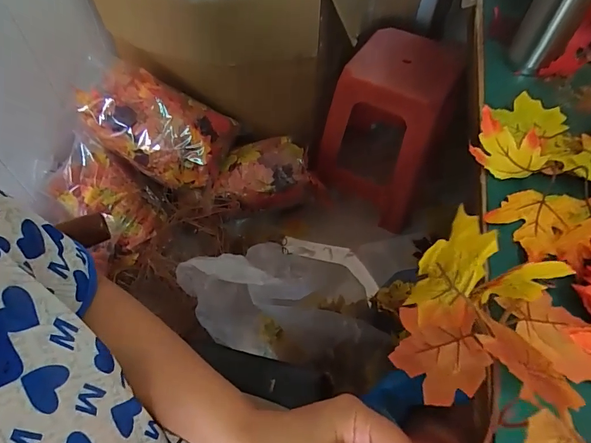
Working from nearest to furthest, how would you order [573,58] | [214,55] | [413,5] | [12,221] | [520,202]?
1. [12,221]
2. [520,202]
3. [573,58]
4. [214,55]
5. [413,5]

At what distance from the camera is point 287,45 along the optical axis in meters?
1.021

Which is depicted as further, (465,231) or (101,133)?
(101,133)

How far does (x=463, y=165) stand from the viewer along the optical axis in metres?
1.115

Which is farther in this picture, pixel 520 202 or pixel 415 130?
pixel 415 130

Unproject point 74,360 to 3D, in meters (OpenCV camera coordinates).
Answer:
(-0.139, 0.087, 0.229)

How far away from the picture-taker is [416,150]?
114.3 cm

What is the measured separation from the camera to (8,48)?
0.979 metres

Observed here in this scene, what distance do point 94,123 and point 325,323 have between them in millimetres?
798

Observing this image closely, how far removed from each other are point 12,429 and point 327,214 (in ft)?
3.871

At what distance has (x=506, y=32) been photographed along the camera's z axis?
1.970 ft

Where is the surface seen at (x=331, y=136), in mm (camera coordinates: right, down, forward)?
(110, -268, 1197)

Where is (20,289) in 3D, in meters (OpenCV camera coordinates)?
(-0.161, 0.039, 0.210)

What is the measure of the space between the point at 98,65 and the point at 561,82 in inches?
39.99

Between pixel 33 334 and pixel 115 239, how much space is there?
88.7 cm

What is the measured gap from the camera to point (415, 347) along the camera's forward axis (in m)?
0.352

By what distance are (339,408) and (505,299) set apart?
0.182 metres

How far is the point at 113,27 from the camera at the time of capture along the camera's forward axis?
1055 millimetres

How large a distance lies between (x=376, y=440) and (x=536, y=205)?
0.315 metres

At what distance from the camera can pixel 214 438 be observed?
0.267m

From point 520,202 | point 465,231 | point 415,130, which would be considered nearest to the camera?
point 465,231

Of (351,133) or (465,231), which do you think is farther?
(351,133)

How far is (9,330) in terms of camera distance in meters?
0.199
